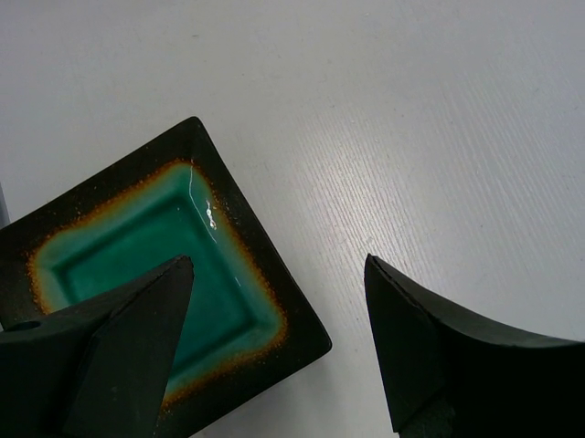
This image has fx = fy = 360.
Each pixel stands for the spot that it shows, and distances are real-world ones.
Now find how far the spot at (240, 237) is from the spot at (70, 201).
13.8 centimetres

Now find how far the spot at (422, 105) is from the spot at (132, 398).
28.3 centimetres

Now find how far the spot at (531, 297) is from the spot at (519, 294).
0.9 centimetres

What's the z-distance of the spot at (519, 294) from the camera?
Close to 26.7 centimetres.

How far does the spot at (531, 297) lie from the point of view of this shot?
It's about 26.6 centimetres away.

